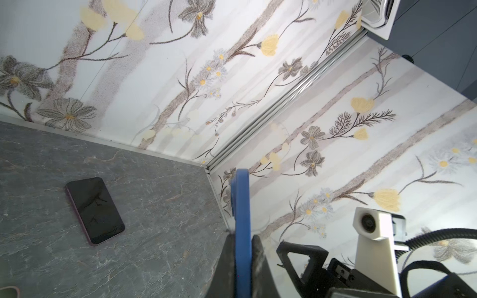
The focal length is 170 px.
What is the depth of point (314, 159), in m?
0.71
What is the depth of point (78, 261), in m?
0.31
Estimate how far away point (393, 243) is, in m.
0.18
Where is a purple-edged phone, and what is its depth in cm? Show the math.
Position in the image: (95, 208)
Endpoints: (83, 179), (108, 238)
Apparent span = sqrt((108 - 83)^2 + (238 - 179)^2) = 64 px
Real span ≈ 14.2 cm
Depth = focal length * real span / apparent span = 170 * 14.2 / 64 = 37.7 cm
